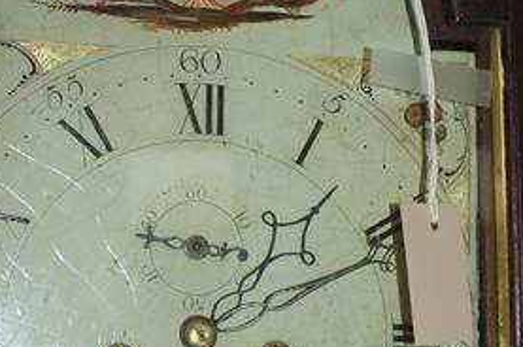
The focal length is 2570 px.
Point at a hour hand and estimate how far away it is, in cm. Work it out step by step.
Pixel: (269, 259)
Opposite edges: (214, 323), (335, 185)
Span in pixels = sqrt((335 - 214)^2 + (323 - 185)^2) = 184 px
Actual span: about 9.4 cm
Depth = focal length * actual span / span in pixels = 2570 * 9.4 / 184 = 131.3 cm
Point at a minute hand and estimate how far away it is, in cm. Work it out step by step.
Pixel: (314, 285)
Opposite edges: (219, 330), (399, 225)
Span in pixels = sqrt((399 - 219)^2 + (330 - 225)^2) = 208 px
Actual span: about 10.7 cm
Depth = focal length * actual span / span in pixels = 2570 * 10.7 / 208 = 132.2 cm
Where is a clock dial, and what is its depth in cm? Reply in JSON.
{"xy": [176, 297], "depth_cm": 131.0}
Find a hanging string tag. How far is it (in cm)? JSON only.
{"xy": [431, 219], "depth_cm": 133.8}
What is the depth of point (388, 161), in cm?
135.0
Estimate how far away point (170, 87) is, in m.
1.327
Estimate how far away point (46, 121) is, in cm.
131.0
